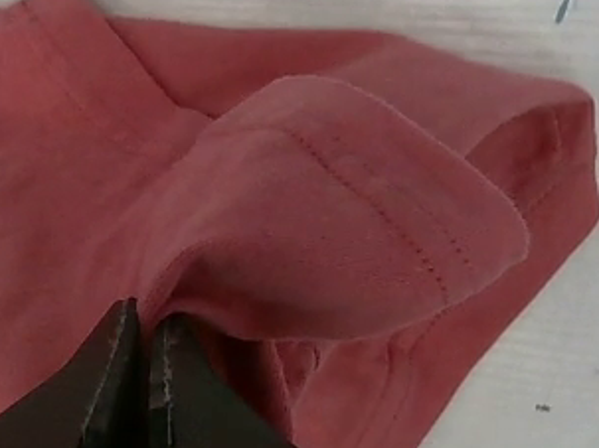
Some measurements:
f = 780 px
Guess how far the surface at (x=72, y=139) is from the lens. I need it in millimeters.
Approx. 240 mm
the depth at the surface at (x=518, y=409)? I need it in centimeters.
Approx. 26 cm
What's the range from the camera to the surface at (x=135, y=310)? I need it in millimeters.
Approx. 137 mm
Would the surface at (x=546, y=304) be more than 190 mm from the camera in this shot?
Yes
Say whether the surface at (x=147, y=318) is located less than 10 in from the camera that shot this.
Yes
